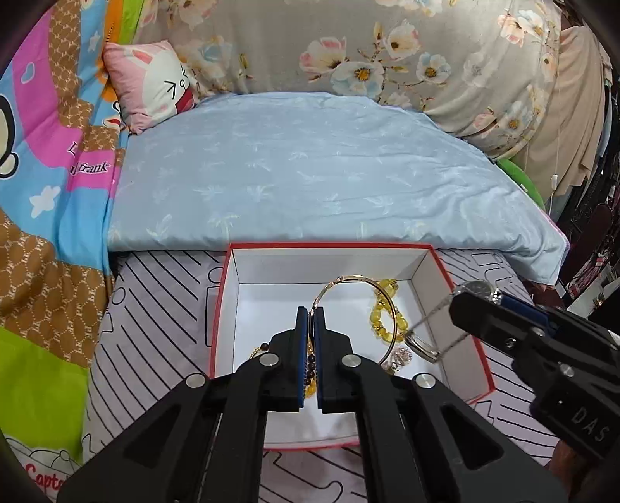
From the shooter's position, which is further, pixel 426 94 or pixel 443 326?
pixel 426 94

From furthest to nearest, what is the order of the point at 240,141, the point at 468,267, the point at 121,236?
the point at 240,141, the point at 468,267, the point at 121,236

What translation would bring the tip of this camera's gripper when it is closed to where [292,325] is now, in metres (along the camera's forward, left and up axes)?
(0.109, 0.018, -0.043)

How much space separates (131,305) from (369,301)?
0.29 meters

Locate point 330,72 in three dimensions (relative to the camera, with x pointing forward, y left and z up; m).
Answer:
(0.755, -0.080, 0.718)

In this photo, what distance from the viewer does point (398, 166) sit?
475mm

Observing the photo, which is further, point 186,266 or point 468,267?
point 468,267

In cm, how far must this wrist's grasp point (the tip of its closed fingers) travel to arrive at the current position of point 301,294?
13.8

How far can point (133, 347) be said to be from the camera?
187 mm

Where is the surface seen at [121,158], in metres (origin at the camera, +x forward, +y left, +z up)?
(0.373, 0.419, 0.207)

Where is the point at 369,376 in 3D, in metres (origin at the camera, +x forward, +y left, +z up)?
(0.068, -0.019, -0.041)

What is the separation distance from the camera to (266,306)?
9.90 inches

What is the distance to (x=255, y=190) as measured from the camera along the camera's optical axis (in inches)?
13.37

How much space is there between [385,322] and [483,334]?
0.569 ft

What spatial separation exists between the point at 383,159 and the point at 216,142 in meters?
0.38

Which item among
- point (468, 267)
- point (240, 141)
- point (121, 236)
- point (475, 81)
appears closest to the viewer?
point (121, 236)

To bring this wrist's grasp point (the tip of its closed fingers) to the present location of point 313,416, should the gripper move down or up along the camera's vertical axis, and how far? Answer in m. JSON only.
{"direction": "down", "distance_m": 0.112}

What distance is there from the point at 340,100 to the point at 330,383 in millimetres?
984

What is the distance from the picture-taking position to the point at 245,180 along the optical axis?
355 mm

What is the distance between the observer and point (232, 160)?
0.40 metres

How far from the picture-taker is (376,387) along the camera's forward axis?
0.207ft

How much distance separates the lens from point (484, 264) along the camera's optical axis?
1.110 ft

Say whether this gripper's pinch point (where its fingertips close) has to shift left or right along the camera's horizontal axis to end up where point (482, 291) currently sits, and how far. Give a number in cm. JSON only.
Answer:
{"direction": "right", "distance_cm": 9.5}

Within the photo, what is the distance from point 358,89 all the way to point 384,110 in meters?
0.15

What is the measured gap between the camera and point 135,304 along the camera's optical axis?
0.731ft

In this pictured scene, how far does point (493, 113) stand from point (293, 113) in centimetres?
93.8

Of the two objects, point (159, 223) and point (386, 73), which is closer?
point (159, 223)
